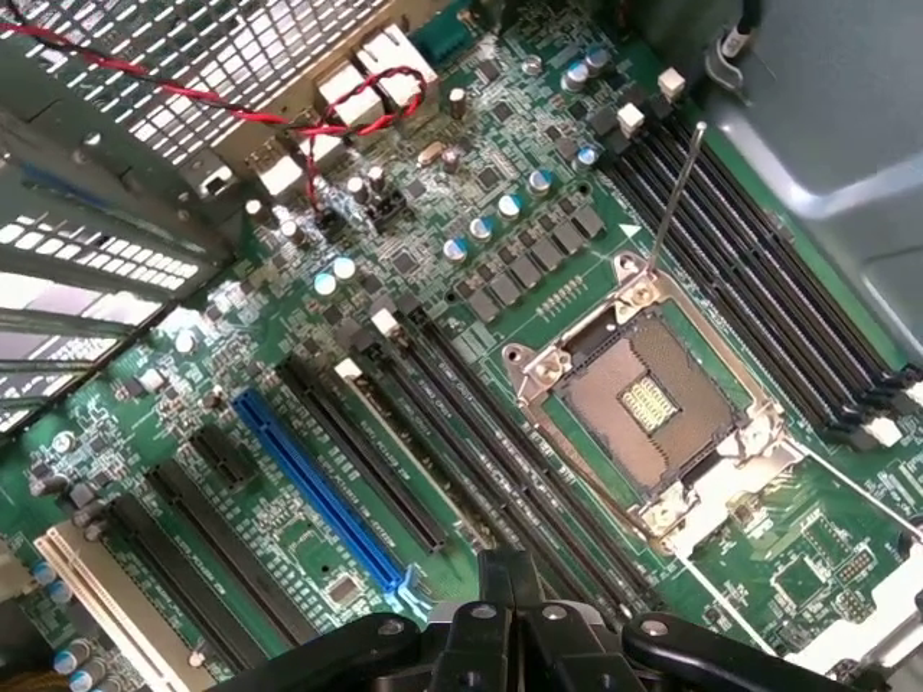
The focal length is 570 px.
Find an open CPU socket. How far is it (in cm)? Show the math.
Location: (648, 397)
Endpoints: (578, 322), (734, 505)
Apparent size = √((734 - 578)² + (505 - 322)²) = 240 px
True size ≈ 9.1 cm
Depth = focal length · true size / apparent size = 570 · 9.1 / 240 = 21.6 cm
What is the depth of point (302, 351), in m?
0.22
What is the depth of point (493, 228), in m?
0.22
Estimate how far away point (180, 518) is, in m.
0.21
